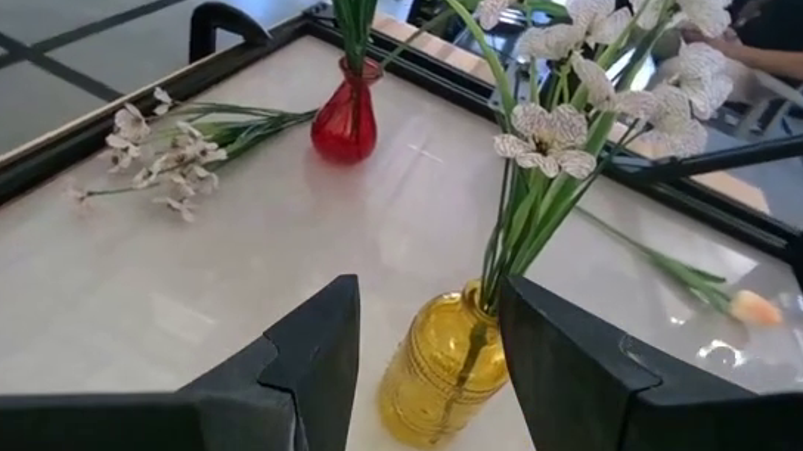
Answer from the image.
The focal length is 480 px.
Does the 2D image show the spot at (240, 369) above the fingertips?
No.
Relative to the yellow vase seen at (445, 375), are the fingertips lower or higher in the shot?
In the shot, the fingertips appear higher than the yellow vase seen at (445, 375).
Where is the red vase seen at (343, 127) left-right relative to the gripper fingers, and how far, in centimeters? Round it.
Something like 5 centimeters left.
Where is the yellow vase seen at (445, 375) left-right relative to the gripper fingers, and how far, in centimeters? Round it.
Something like 2 centimeters right.
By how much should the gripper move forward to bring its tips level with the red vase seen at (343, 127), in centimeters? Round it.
38 centimeters along the approach axis.
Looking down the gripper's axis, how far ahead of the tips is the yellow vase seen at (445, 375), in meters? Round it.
Still 0.12 meters.
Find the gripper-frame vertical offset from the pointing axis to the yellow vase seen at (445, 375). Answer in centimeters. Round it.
Move the gripper 12 centimeters down.
